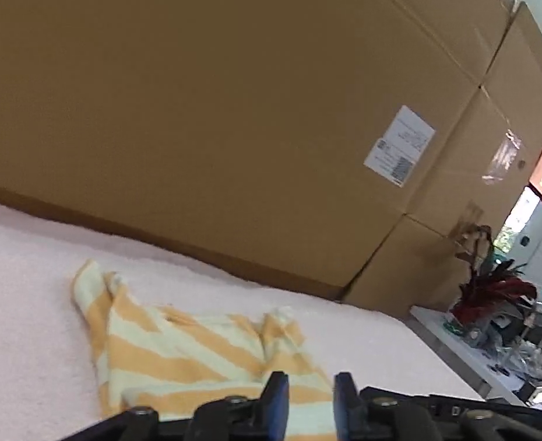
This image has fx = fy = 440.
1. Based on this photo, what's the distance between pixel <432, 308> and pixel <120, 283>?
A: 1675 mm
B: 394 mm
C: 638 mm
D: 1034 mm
C
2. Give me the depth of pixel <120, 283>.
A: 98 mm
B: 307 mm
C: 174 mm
B
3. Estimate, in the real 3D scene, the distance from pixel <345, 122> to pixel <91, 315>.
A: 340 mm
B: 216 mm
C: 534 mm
A
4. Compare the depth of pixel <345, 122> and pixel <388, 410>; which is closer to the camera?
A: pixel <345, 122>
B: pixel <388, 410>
B
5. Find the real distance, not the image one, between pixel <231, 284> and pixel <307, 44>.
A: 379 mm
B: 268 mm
B
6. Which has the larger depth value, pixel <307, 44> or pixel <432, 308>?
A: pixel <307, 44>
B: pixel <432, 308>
B
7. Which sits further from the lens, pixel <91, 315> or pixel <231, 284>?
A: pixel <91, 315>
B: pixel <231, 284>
B
